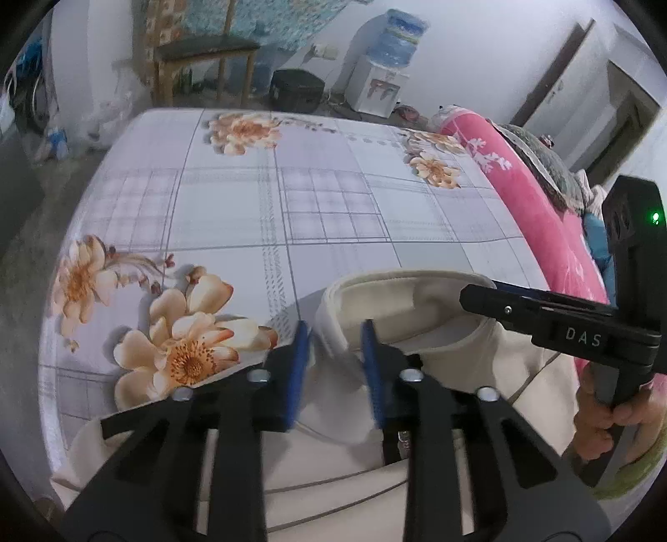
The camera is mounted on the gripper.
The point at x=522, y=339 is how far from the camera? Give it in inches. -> roughly 7.9 in
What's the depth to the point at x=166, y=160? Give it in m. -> roughly 0.212 m
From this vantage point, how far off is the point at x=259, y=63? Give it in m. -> roughly 1.050 m
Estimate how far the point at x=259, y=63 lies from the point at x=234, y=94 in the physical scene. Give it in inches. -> roughly 8.8 in
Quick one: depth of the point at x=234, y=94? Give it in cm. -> roughly 113.5 cm
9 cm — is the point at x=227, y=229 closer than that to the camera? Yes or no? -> no
